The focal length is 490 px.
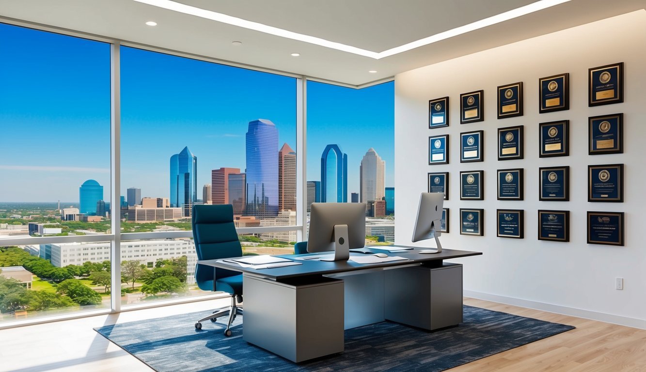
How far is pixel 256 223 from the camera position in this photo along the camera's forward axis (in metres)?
6.68

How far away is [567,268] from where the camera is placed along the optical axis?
5.04 m

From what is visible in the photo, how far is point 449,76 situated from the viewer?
6.23 m

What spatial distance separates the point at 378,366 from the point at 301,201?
12.4 feet

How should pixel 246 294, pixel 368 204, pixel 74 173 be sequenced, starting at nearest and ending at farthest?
pixel 246 294 → pixel 74 173 → pixel 368 204

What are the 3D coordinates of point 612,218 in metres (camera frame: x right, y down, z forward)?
(2.79, 0.31, 4.68)

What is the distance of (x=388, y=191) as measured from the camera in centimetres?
725

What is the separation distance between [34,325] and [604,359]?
5.12 m

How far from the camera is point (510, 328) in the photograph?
452 centimetres

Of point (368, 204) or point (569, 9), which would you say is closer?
point (569, 9)

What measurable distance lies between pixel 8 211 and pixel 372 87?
5106 mm

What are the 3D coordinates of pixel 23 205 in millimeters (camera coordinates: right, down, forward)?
(-3038, 194, 4922)

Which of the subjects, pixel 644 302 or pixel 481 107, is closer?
pixel 644 302

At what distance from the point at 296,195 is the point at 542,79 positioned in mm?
3566

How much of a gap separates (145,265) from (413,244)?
11.5 ft

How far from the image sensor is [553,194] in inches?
203

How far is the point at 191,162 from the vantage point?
6133 millimetres

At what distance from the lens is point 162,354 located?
12.5 ft

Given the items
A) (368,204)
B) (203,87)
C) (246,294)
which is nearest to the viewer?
(246,294)

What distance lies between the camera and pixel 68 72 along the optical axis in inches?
206

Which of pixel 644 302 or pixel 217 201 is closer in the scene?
pixel 644 302

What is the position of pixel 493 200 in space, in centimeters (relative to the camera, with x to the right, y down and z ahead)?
(201, 17, 574)

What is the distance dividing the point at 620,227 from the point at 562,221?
545 mm
